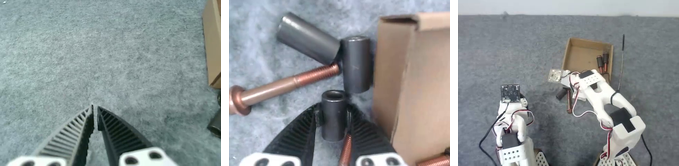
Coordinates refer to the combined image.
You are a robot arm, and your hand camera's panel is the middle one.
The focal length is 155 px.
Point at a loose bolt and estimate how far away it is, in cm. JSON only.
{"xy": [284, 87], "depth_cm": 11.2}
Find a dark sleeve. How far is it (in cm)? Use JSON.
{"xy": [333, 104], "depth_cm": 10.5}
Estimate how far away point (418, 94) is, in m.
0.122
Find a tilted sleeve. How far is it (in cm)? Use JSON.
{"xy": [307, 38], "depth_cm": 9.8}
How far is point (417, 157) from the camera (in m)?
0.148
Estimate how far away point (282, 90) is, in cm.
11.2
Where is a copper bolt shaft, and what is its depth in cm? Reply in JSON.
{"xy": [346, 153], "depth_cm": 13.2}
